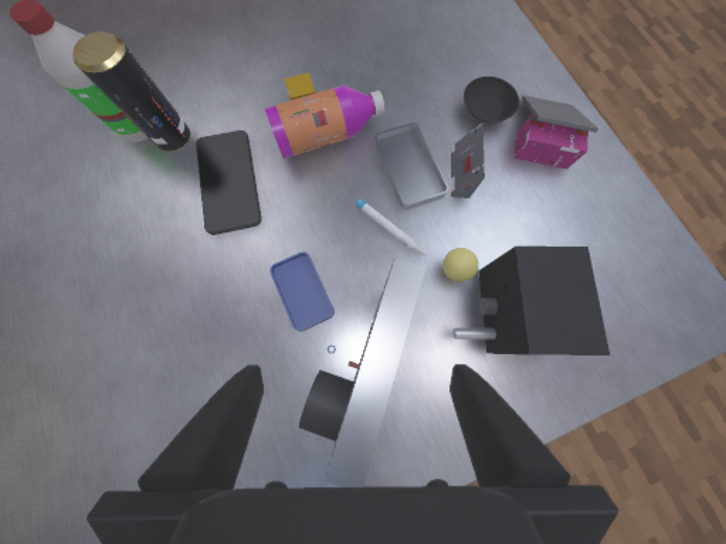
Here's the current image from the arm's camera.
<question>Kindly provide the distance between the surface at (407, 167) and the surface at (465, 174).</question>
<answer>Approximately 8.1 cm</answer>
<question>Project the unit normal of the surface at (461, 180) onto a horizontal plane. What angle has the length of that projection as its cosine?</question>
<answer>Approximately 28°</answer>
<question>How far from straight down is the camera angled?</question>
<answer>Approximately 15°</answer>
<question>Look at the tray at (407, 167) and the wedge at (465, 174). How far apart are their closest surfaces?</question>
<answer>Approximately 0.7 cm</answer>
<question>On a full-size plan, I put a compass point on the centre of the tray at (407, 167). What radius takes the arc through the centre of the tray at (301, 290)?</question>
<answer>Approximately 23.3 cm</answer>
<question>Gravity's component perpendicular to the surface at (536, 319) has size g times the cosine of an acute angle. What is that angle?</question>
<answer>Approximately 0°</answer>
